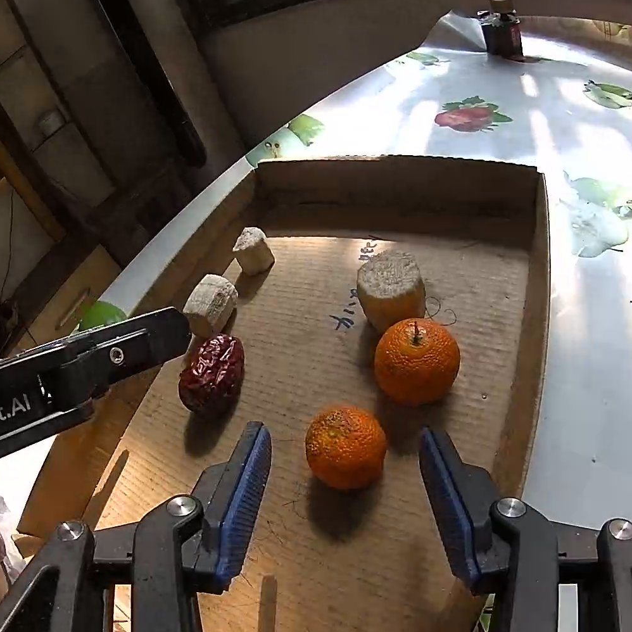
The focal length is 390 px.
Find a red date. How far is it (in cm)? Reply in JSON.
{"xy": [211, 375], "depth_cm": 17.4}
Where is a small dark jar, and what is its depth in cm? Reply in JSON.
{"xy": [502, 30], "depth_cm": 38.1}
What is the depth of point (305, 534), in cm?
13.9
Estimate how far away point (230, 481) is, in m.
0.084
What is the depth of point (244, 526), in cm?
7.8
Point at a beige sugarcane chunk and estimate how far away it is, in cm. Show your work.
Pixel: (390, 289)
Endpoints: (359, 301), (421, 276)
Size in pixels = sqrt((421 - 359)^2 + (301 - 276)^2) = 67 px
Real size ≈ 2.9 cm
Depth = focal length * real size / size in pixels = 390 * 2.9 / 67 = 16.9 cm
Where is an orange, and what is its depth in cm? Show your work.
Pixel: (346, 448)
Endpoints: (304, 440), (385, 455)
Size in pixels = sqrt((385 - 304)^2 + (455 - 440)^2) = 82 px
Real size ≈ 3.0 cm
Depth = focal length * real size / size in pixels = 390 * 3.0 / 82 = 14.3 cm
